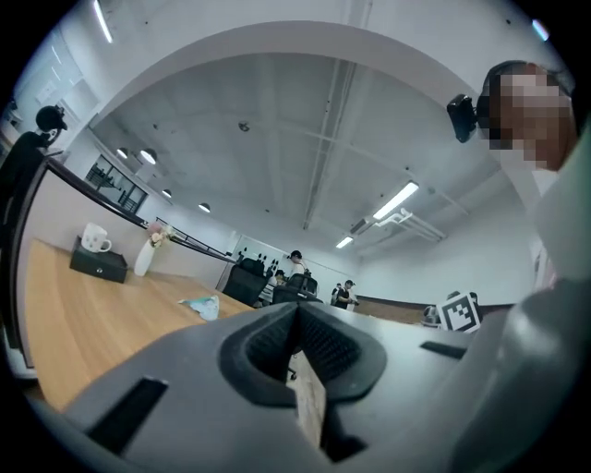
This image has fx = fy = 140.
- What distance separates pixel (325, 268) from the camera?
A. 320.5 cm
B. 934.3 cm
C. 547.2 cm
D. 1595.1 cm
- C
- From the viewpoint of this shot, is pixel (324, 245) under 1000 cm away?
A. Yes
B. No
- A
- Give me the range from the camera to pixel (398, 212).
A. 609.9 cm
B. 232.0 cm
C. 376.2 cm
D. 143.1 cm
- B
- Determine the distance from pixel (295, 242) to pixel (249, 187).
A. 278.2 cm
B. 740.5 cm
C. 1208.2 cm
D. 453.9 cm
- A
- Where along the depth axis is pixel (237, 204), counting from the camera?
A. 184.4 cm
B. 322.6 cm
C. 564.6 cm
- C
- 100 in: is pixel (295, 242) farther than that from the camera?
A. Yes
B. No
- A
